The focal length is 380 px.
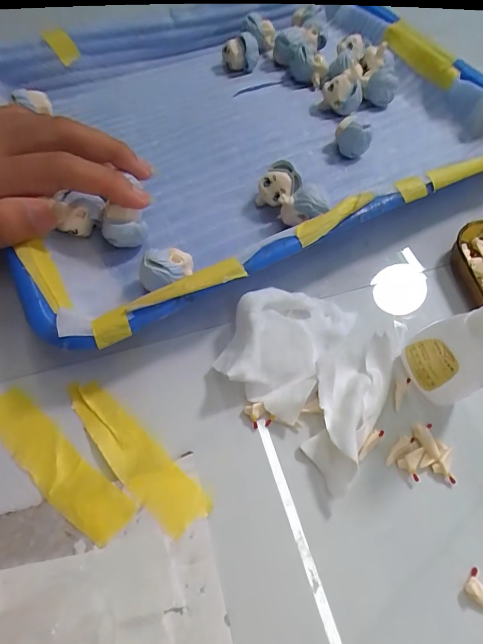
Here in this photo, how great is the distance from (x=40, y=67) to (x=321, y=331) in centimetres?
29.0

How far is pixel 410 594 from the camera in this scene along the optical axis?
149mm

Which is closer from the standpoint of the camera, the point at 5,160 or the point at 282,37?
the point at 5,160

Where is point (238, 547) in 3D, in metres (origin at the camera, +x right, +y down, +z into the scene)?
(-0.001, 0.091, 0.153)

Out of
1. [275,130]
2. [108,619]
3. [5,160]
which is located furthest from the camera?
[275,130]

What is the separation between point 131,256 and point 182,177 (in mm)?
68

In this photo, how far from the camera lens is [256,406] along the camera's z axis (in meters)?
0.177

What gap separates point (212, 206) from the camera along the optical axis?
235mm

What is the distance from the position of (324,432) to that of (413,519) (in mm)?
50

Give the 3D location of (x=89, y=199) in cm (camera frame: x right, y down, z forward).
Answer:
(-8.2, -6.6, 20.4)

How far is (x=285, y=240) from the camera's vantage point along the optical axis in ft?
0.629

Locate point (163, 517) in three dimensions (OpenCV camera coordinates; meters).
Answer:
(-0.032, 0.079, 0.154)

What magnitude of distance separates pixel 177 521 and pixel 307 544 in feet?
0.176

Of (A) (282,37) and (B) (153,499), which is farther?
(A) (282,37)

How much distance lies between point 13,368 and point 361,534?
17.6 cm

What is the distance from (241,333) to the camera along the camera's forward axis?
17.9cm

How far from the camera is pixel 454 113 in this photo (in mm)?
280

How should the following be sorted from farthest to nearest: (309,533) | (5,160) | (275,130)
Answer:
1. (275,130)
2. (5,160)
3. (309,533)

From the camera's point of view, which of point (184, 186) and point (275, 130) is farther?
point (275, 130)

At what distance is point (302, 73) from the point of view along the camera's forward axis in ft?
0.944

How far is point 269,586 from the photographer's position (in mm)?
149

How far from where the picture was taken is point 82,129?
0.195m

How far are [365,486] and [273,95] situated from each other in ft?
0.905
